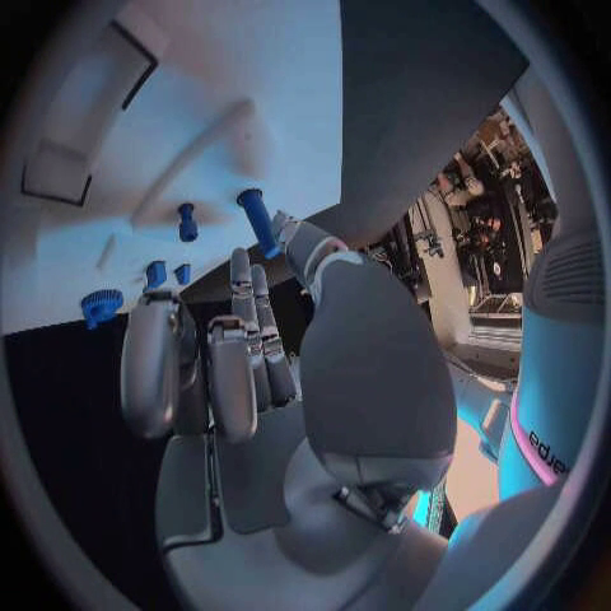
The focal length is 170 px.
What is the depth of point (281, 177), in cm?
12.4
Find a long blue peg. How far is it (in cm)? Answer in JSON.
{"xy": [260, 220], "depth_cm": 11.6}
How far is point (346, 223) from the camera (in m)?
0.292
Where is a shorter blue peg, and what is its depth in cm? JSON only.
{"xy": [189, 220], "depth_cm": 9.6}
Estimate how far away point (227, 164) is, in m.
0.086
